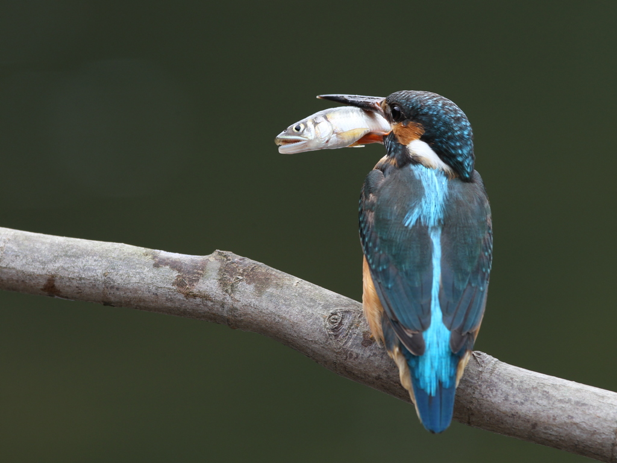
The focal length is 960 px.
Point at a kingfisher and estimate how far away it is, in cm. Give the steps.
Location: (425, 246)
Edge pixels: (415, 91), (435, 431)
Apparent size = √((435 - 415)² + (431 - 91)²) = 341 px
Physical size ≈ 12.4 cm
Distance from the camera = focal length · physical size / apparent size = 960 · 12.4 / 341 = 34.9 cm
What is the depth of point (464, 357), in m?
0.325
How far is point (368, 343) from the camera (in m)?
0.347
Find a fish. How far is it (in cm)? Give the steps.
Location: (334, 131)
Edge pixels: (275, 139), (388, 122)
Apparent size = √((388 - 275)² + (139 - 122)²) = 114 px
Physical size ≈ 4.8 cm
Distance from the camera = focal length · physical size / apparent size = 960 · 4.8 / 114 = 40.4 cm
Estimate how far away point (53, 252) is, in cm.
36.8
